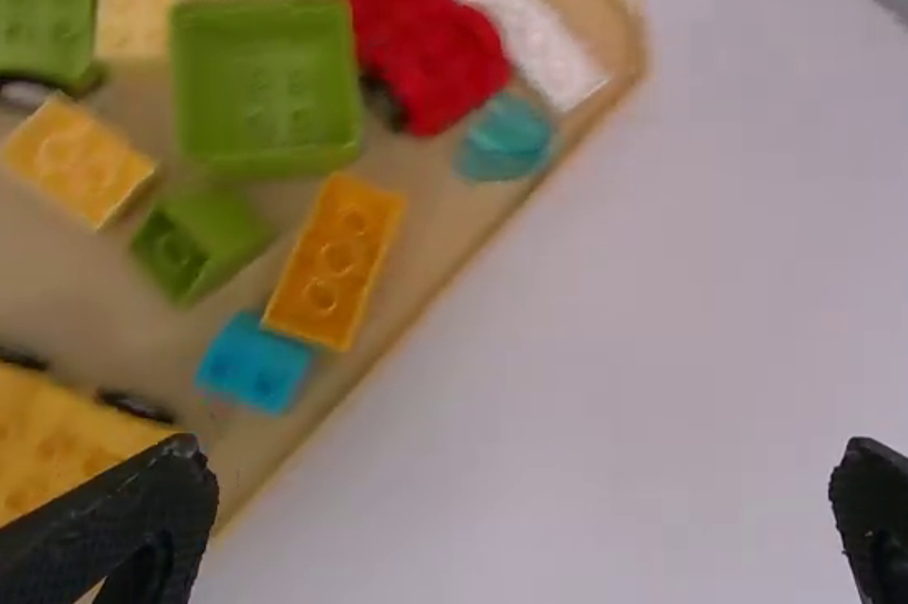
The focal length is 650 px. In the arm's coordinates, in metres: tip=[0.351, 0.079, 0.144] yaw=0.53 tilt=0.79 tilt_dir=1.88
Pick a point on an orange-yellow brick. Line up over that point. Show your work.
Orange-yellow brick: at (332, 263)
Where the gripper would land: (427, 457)
Gap right in the picture ≈ -0.041 m
Gap up in the picture ≈ 0.071 m
Picture right, in the arm's axes = (cos(yaw), sin(yaw)) = (cos(0.53), sin(0.53)) = (0.863, 0.506)
Picture up, in the arm's axes = (-sin(yaw), cos(yaw)) = (-0.506, 0.863)
Move = gap right * picture right + gap up * picture up = -0.041 * (0.863, 0.506) + 0.071 * (-0.506, 0.863) = (-0.071, 0.041) m
Target = tip + move = (0.351, 0.079) + (-0.071, 0.041) = (0.280, 0.120) m
Distance to move = sqrt((-0.071)^2 + 0.041^2) = 0.082 m
Already lined up (within 0.02 m)? 0.082 >= 0.02, so no
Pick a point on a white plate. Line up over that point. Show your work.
White plate: at (523, 20)
Where the gripper would land: (427, 457)
Gap right in the picture ≈ 0.037 m
Gap up in the picture ≈ 0.193 m
Picture right, in the arm's axes = (cos(yaw), sin(yaw)) = (cos(0.53), sin(0.53)) = (0.863, 0.506)
Picture up, in the arm's axes = (-sin(yaw), cos(yaw)) = (-0.506, 0.863)
Move = gap right * picture right + gap up * picture up = 0.037 * (0.863, 0.506) + 0.193 * (-0.506, 0.863) = (-0.066, 0.185) m
Target = tip + move = (0.351, 0.079) + (-0.066, 0.185) = (0.285, 0.264) m
Distance to move = sqrt((-0.066)^2 + 0.185^2) = 0.196 m
Already lined up (within 0.02 m)? 0.196 >= 0.02, so no
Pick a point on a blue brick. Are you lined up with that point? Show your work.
Blue brick: at (256, 362)
Where the gripper would land: (427, 457)
Gap right in the picture ≈ -0.063 m
Gap up in the picture ≈ 0.032 m
Picture right, in the arm's axes = (cos(yaw), sin(yaw)) = (cos(0.53), sin(0.53)) = (0.863, 0.506)
Picture up, in the arm's axes = (-sin(yaw), cos(yaw)) = (-0.506, 0.863)
Move = gap right * picture right + gap up * picture up = -0.063 * (0.863, 0.506) + 0.032 * (-0.506, 0.863) = (-0.071, -0.004) m
Target = tip + move = (0.351, 0.079) + (-0.071, -0.004) = (0.280, 0.075) m
Distance to move = sqrt((-0.071)^2 + (-0.004)^2) = 0.071 m
Lined up (within 0.02 m)? 0.071 >= 0.02, so no
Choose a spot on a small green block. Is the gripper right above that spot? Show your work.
Small green block: at (201, 238)
Where the gripper would land: (427, 457)
Gap right in the picture ≈ -0.086 m
Gap up in the picture ≈ 0.076 m
Picture right, in the arm's axes = (cos(yaw), sin(yaw)) = (cos(0.53), sin(0.53)) = (0.863, 0.506)
Picture up, in the arm's axes = (-sin(yaw), cos(yaw)) = (-0.506, 0.863)
Move = gap right * picture right + gap up * picture up = -0.086 * (0.863, 0.506) + 0.076 * (-0.506, 0.863) = (-0.113, 0.022) m
Target = tip + move = (0.351, 0.079) + (-0.113, 0.022) = (0.238, 0.101) m
Distance to move = sqrt((-0.113)^2 + 0.022^2) = 0.115 m
Lined up (within 0.02 m)? 0.115 >= 0.02, so no
